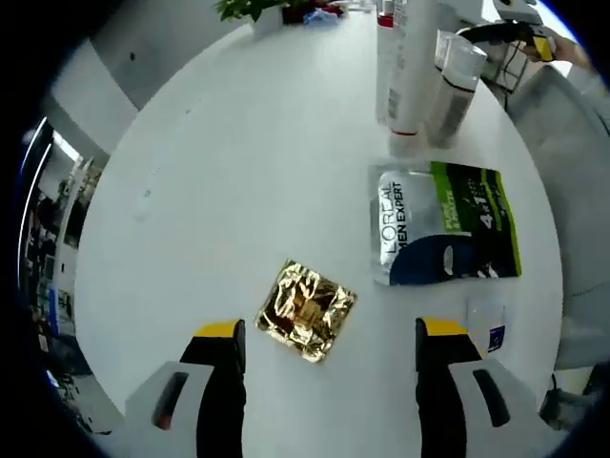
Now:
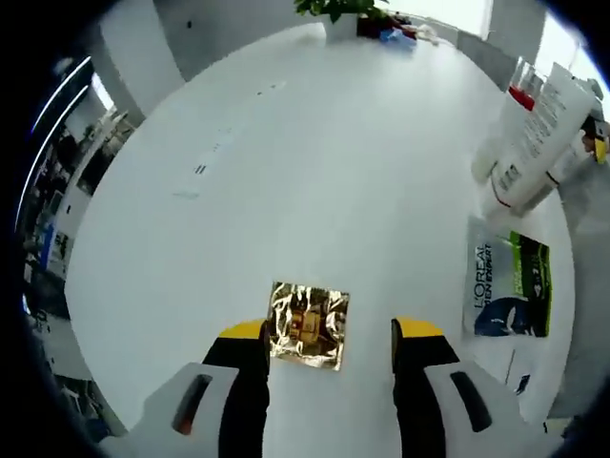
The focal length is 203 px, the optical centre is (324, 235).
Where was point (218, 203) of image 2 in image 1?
[160, 214]
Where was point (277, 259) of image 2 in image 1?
[197, 245]
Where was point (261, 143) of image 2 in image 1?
[186, 155]
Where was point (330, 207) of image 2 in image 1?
[231, 191]
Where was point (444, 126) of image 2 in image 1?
[349, 83]
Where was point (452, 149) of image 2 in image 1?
[354, 101]
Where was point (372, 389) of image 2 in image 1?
[284, 350]
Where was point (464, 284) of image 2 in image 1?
[367, 230]
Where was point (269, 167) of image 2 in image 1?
[191, 173]
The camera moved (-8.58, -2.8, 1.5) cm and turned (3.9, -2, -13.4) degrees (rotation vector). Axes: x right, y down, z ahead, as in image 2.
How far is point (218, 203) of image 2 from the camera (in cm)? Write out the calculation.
Match in image 1: (160, 214)
Lens distortion: too large to triangulate
Estimated depth ≈ 20.2 cm
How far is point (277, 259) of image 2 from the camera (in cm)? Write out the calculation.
Match in image 1: (197, 245)
Lens distortion: too large to triangulate
Estimated depth ≈ 17.0 cm
